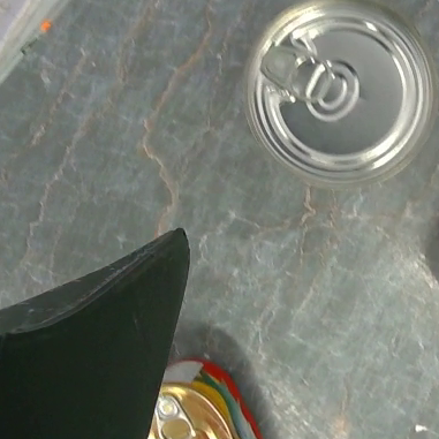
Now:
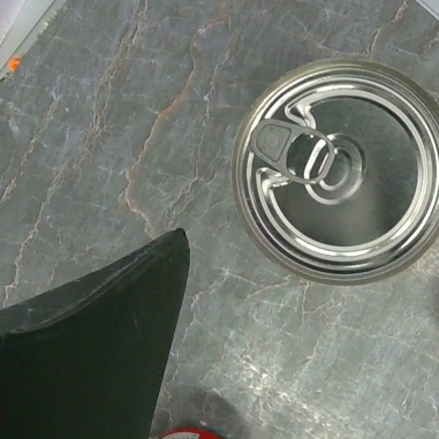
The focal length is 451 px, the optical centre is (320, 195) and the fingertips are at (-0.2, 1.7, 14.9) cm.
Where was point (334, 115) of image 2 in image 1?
[334, 46]
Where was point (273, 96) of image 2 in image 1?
[281, 25]
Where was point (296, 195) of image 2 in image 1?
[298, 112]
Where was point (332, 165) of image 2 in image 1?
[330, 87]
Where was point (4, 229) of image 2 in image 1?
[31, 171]
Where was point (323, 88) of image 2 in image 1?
[325, 22]
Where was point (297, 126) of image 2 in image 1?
[301, 52]
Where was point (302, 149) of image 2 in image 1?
[305, 72]
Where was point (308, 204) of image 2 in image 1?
[308, 119]
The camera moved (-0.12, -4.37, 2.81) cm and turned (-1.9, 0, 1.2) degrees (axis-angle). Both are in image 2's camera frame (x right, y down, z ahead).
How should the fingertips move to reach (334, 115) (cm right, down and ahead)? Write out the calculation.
In image 1: (334, 46)
Lens distortion: small
With the camera's turn undone = (334, 46) rotated by (1.9, 0, -1.2) degrees = (331, 29)
Disparity in y = 29 − 115 = -86 px
Pixels from centre = 29 − 195 = -166 px
Depth = (focal length × move down − pixels from centre × move ahead) / disparity = (451 × (-4.37) − (-166) × 2.81) / (-86) = (-1970.87 − (-466.46)) / (-86) = -1504.41 / (-86) = 17.5 cm
Right of the camera = (x − centre x) × depth / focal length = (334 − 320) × 17.5 / 451 = 0.5 cm
Down from the camera = (y − centre y) × depth / focal length = (115 − 195) × 17.5 / 451 = -3.1 cm
Offset = (right, down, depth) − fingertips = (0.5, -3.1, 17.5) − (-0.2, 1.7, 14.9) = (0.7, -4.8, 2.6) cm
Between the fingers? no
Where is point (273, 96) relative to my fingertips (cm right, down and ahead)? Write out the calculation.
In image 1: (281, 25)
Lens distortion: small
With the camera's turn undone = (281, 25) rotated by (1.9, 0, -1.2) degrees = (277, 9)
Disparity in y = 9 − 96 = -87 px
Pixels from centre = 9 − 195 = -186 px
Depth = (focal length × move down − pixels from centre × move ahead) / disparity = (451 × (-4.37) − (-186) × 2.81) / (-87) = (-1970.87 − (-522.66)) / (-87) = -1448.21 / (-87) = 16.6 cm
Right of the camera = (x − centre x) × depth / focal length = (273 − 320) × 16.6 / 451 = -1.7 cm
Down from the camera = (y − centre y) × depth / focal length = (96 − 195) × 16.6 / 451 = -3.6 cm
Offset = (right, down, depth) − fingertips = (-1.7, -3.6, 16.6) − (-0.2, 1.7, 14.9) = (-1.5, -5.3, 1.7) cm
Between the fingers? no
